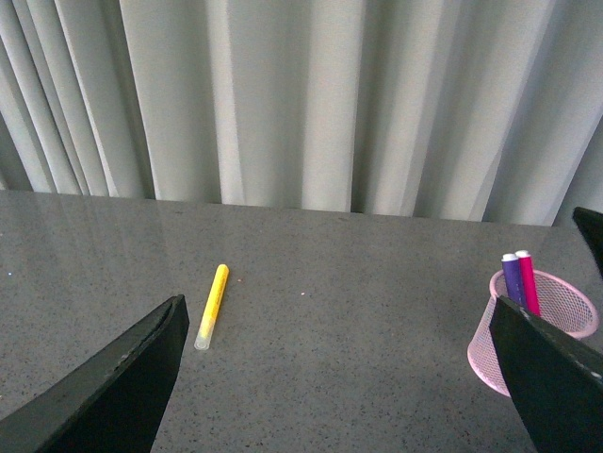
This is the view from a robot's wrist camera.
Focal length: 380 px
The distance from the camera to the point at (197,286) comes out to 48.5 centimeters.
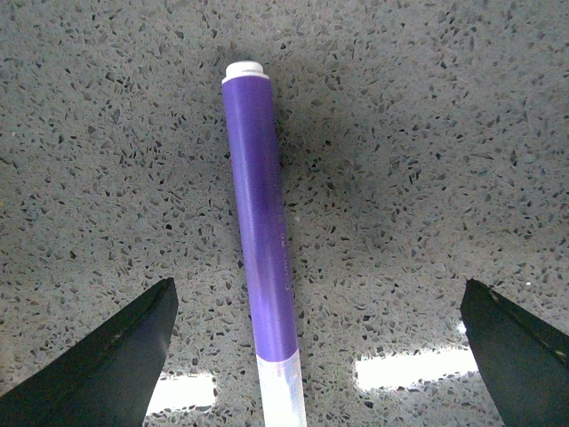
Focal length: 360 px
The distance from the camera to the point at (372,241) comes out to 12.8 centimeters.
